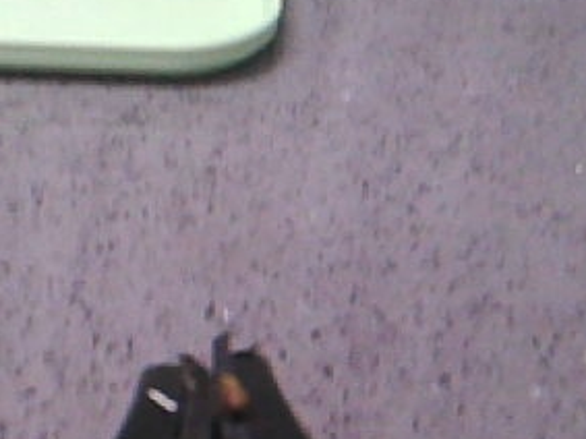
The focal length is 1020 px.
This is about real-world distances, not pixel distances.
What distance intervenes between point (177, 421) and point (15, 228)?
0.526 ft

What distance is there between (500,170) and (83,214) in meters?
0.112

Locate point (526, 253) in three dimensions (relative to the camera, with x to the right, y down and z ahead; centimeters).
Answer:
(5.5, 0.8, 25.1)

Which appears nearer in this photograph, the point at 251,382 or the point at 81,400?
the point at 251,382

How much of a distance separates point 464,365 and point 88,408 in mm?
78

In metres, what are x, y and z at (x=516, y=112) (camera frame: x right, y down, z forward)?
(0.066, -0.032, 0.309)

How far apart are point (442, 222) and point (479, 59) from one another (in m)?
0.096

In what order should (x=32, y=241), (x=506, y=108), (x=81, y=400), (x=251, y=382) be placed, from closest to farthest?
(x=251, y=382) < (x=81, y=400) < (x=32, y=241) < (x=506, y=108)

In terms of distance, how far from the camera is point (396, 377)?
8.42 inches

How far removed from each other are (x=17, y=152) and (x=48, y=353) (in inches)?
3.20

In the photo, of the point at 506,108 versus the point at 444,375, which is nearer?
the point at 444,375

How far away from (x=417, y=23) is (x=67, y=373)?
7.89 inches

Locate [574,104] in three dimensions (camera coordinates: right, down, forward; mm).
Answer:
(83, -35, 315)

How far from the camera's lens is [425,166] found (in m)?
0.281

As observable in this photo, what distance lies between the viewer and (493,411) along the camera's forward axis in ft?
0.684

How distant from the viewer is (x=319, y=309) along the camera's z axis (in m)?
0.229

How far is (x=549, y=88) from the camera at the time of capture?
323mm

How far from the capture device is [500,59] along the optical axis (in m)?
0.337

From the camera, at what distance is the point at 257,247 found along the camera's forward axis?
0.247 meters

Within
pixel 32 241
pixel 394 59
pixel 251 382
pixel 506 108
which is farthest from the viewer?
pixel 394 59

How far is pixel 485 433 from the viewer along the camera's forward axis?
0.204 meters

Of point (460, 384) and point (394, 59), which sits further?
point (394, 59)

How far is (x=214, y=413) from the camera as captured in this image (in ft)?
0.326
